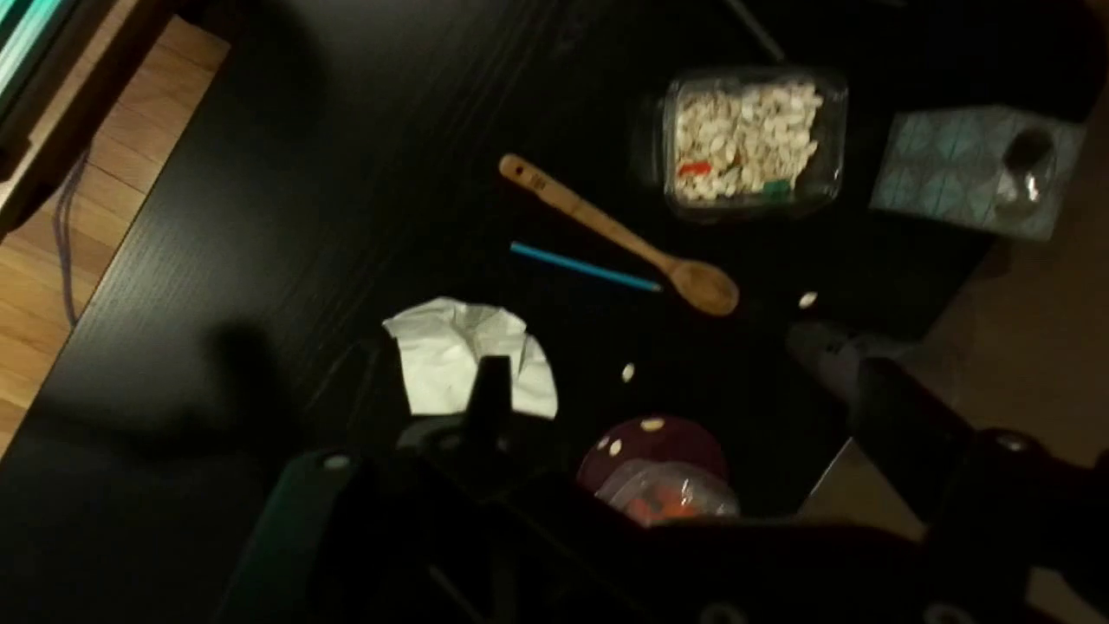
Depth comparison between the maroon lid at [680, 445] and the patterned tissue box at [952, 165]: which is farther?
The maroon lid is more distant.

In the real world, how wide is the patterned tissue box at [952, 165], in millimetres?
roughly 110 mm

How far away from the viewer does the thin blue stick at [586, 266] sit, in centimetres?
Around 67.1 cm.

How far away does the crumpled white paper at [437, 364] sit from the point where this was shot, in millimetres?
Approximately 661 mm.

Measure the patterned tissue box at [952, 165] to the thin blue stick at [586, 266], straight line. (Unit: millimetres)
Around 367 mm.

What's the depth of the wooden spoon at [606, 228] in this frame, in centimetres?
I'd say 66.3 cm.

